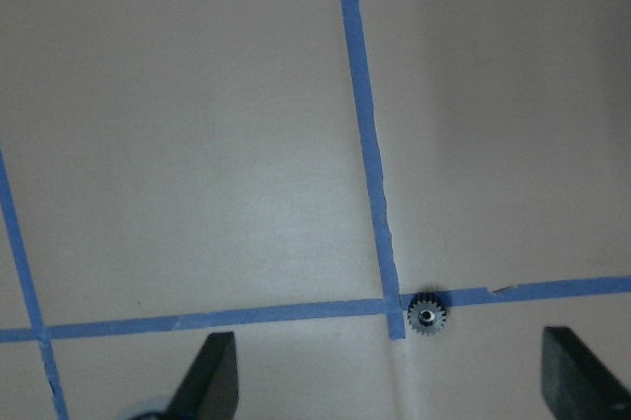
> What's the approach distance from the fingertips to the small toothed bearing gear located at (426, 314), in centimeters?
Roughly 13 centimeters.
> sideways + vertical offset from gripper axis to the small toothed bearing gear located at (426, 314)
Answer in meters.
Shift 0.03 meters right and 0.05 meters down.
